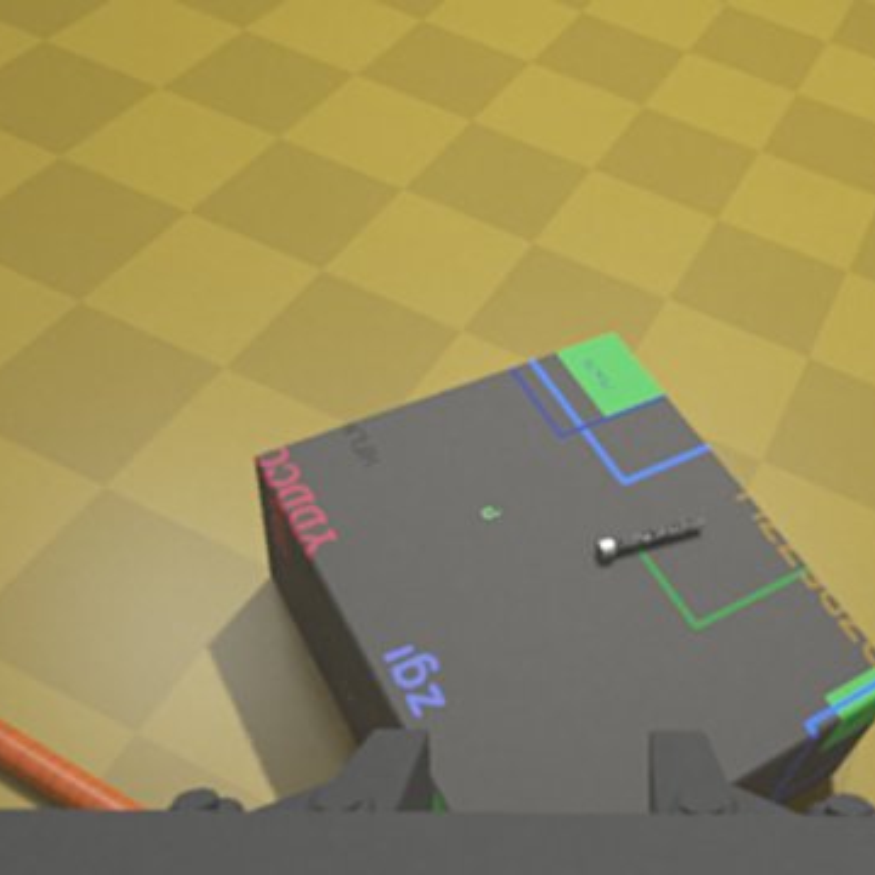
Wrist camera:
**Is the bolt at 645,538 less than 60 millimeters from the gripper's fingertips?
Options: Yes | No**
No

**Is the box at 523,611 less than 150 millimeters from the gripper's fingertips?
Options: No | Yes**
Yes

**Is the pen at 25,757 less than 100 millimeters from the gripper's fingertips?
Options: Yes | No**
No

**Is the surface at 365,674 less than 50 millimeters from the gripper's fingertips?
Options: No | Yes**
No

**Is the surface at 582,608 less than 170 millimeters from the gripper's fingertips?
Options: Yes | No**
Yes

